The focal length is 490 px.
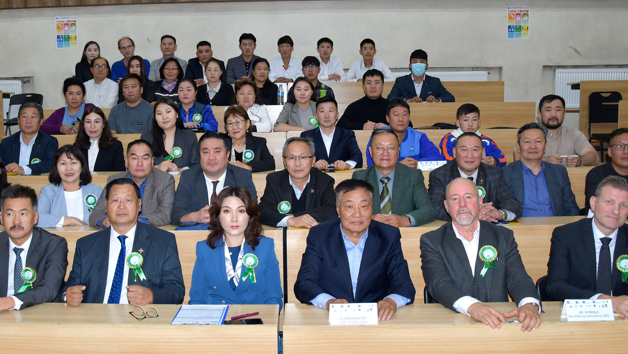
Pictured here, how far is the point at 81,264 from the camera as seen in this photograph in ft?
7.17

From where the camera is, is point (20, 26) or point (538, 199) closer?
point (538, 199)

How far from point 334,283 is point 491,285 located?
0.68m

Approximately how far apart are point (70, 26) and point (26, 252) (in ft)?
21.0

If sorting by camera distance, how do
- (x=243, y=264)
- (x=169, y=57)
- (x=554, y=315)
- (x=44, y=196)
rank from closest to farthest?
(x=554, y=315) → (x=243, y=264) → (x=44, y=196) → (x=169, y=57)

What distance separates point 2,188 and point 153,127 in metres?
1.15

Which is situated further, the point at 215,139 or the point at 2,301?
the point at 215,139

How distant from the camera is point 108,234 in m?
2.25

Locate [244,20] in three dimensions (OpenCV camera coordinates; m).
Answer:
(-1.06, -2.39, 7.48)

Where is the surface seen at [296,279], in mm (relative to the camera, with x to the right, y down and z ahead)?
(-87, 507, 2414)

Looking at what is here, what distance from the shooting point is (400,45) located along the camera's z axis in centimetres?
756

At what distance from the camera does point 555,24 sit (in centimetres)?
757

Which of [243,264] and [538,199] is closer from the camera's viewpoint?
[243,264]

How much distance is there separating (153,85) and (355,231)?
4236 mm

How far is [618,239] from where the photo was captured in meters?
2.22

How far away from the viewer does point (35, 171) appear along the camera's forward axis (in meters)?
3.88

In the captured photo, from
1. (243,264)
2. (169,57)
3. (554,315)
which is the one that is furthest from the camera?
(169,57)

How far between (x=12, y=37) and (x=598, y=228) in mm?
8295

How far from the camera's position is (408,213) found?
2.80m

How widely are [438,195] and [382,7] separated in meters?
5.17

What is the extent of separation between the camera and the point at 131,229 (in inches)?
89.1

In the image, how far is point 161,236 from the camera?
2.26 meters

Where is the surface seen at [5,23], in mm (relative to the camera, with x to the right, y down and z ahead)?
(-4749, -2354, 7466)
